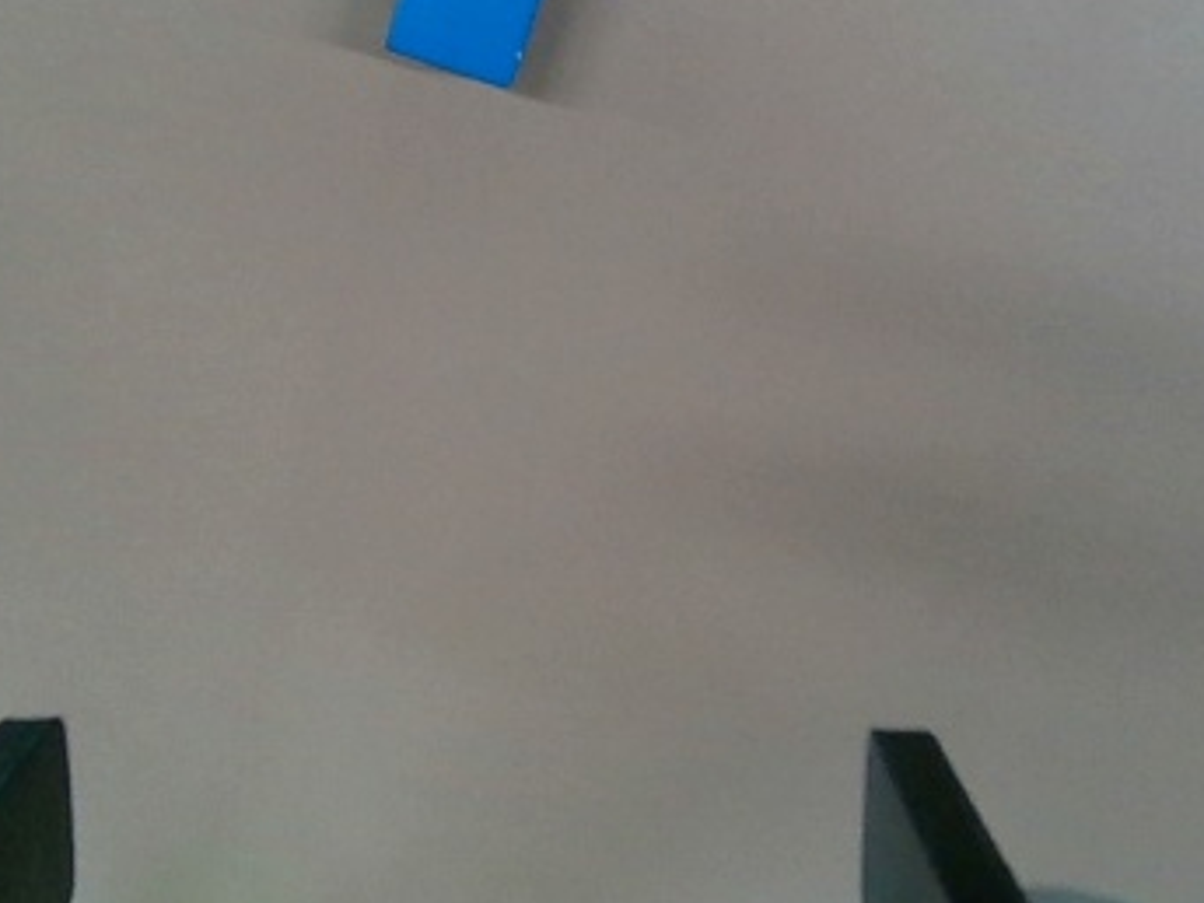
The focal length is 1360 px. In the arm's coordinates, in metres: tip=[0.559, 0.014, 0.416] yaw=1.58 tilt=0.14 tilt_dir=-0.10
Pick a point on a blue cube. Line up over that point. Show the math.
Blue cube: pixel (467, 15)
Spot straight below the gripper: (551, 156)
Error right in the picture ≈ -0.029 m
Error up in the picture ≈ 0.062 m
Picture right, in the arm's axes = (cos(yaw), sin(yaw)) = (cos(1.58), sin(1.58)) = (-0.009, 1.000)
Picture up, in the arm's axes = (-sin(yaw), cos(yaw)) = (-1.000, -0.009)
Move = error right * picture right + error up * picture up = -0.029 * (-0.009, 1.000) + 0.062 * (-1.000, -0.009) = (-0.062, -0.030) m
Goal = tip + move = (0.559, 0.014) + (-0.062, -0.030) = (0.497, -0.016) m
Distance to move = sqrt((-0.062)^2 + (-0.030)^2) = 0.069 m
Already lined up (within 0.02 m)? 0.069 >= 0.02, so no
